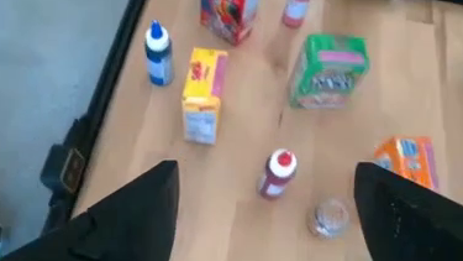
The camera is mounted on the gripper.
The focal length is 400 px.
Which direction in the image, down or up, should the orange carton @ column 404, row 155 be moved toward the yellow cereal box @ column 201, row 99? Up.
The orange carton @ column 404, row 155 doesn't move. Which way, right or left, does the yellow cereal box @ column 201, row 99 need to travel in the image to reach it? Right.
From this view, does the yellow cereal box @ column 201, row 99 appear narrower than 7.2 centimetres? Yes.
